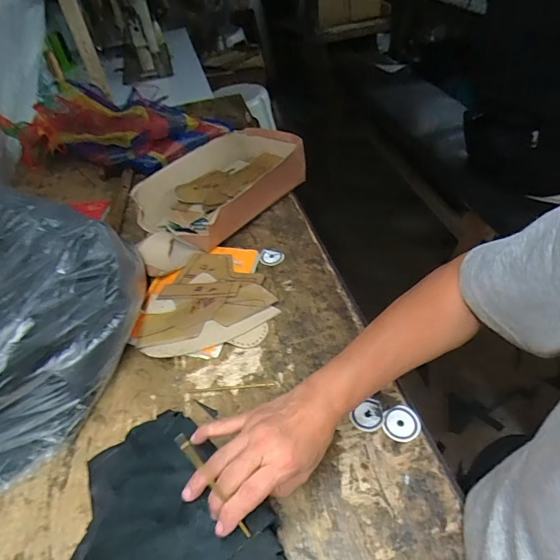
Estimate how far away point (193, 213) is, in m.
0.684
